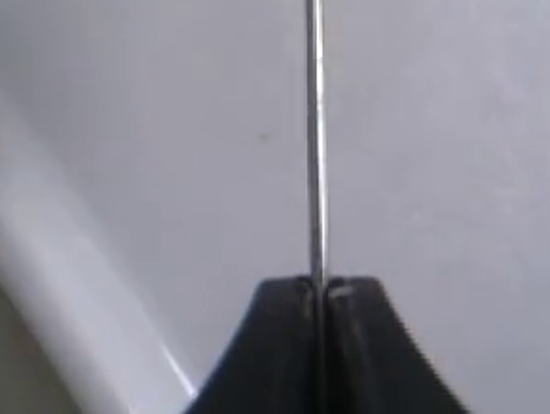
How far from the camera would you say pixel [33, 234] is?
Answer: 16.6 cm
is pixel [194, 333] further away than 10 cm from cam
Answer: yes
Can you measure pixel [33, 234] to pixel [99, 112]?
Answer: 2.9 cm
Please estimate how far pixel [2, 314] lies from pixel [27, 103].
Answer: 4.1 cm
